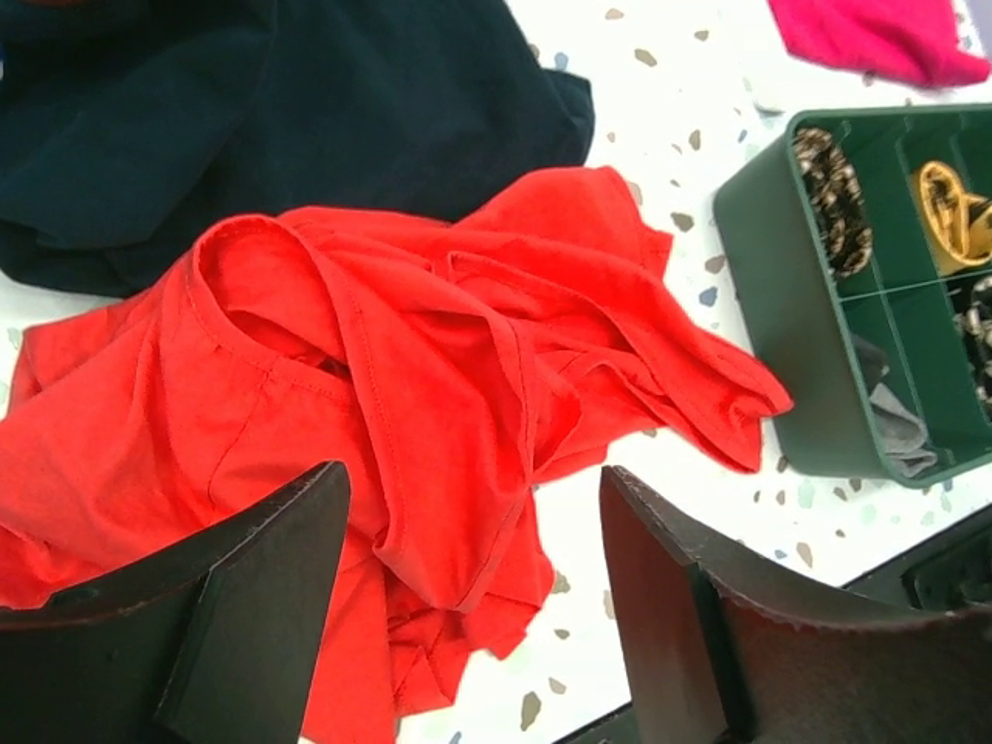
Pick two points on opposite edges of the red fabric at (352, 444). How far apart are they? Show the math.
Actual size: about 25.1 cm
Edges: (200, 239), (508, 653)
Apparent size = sqrt((508 - 200)^2 + (653 - 239)^2) = 516 px
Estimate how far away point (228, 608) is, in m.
0.081
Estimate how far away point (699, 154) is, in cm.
44.4
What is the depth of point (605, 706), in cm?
34.8
